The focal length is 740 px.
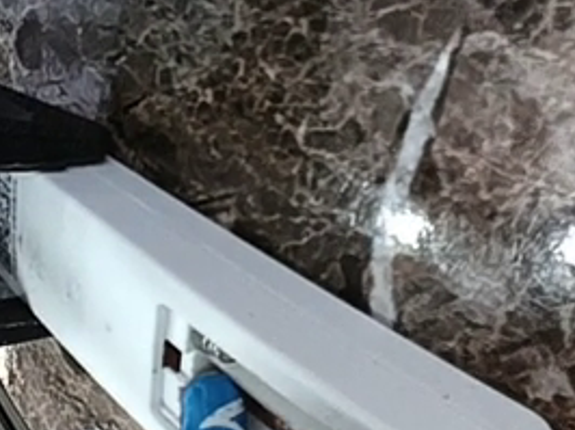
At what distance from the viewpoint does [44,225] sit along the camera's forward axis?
0.143 m

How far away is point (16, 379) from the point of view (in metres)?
0.233

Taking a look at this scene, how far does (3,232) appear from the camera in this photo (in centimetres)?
15.9

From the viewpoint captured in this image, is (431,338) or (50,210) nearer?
(431,338)

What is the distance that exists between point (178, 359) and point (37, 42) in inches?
3.88

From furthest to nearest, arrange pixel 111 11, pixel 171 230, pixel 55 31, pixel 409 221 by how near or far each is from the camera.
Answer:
pixel 55 31 > pixel 111 11 > pixel 171 230 > pixel 409 221

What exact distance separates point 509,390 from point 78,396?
13.5cm

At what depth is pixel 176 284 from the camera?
0.114m

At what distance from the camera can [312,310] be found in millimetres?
108

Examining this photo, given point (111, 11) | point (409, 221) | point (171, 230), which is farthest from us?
point (111, 11)

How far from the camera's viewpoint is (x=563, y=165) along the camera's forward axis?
0.278ft

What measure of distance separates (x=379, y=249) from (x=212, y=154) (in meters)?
0.040

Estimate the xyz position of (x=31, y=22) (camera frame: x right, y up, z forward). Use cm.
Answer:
(-6.6, 4.9, 17.8)

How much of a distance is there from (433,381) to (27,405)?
174mm

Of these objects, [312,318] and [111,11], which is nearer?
[312,318]

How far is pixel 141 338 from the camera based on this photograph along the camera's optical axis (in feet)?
0.403

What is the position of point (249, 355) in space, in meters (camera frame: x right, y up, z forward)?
(-0.005, -0.020, 0.104)

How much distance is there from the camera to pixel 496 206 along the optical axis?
0.093 metres

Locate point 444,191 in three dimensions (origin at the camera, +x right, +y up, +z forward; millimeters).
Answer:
(21, 3, 99)

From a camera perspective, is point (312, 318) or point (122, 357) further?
point (122, 357)

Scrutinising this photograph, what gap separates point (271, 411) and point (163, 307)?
25mm

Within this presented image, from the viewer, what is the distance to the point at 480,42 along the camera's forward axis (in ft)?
0.293
